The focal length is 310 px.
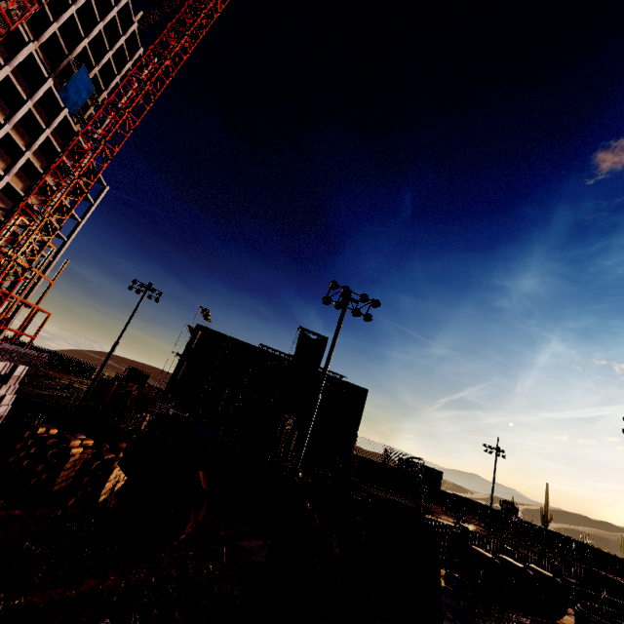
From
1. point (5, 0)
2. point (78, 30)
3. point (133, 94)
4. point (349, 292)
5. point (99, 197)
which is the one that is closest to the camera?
point (349, 292)

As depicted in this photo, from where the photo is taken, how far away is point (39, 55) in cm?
3922

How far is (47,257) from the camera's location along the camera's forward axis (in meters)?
42.9

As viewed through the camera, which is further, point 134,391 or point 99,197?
point 99,197

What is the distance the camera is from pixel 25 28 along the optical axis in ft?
120

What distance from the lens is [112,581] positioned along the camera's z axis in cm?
667

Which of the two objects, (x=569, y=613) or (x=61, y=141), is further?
(x=61, y=141)

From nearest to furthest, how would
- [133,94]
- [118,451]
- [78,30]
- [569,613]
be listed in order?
[118,451] → [569,613] → [133,94] → [78,30]

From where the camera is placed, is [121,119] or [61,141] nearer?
[121,119]

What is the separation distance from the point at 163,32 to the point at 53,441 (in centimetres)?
5006

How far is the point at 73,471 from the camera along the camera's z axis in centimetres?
1039

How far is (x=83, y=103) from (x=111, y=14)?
14.4 m

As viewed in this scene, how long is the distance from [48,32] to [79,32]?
6.43m

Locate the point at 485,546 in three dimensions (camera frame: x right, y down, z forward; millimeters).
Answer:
(20055, 27174, 36156)

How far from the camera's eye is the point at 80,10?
44.8 m

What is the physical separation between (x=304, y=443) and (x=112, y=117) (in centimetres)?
4365

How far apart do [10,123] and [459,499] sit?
3133 inches

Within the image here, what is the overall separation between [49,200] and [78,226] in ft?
75.4

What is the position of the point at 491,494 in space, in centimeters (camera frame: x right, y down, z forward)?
(2274, 2311, 3944)

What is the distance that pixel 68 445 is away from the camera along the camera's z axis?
986 cm

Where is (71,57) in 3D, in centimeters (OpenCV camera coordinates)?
(-3329, -3532, 4322)

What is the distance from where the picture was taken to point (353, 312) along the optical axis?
16.1 metres

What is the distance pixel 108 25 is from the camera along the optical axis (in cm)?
4978
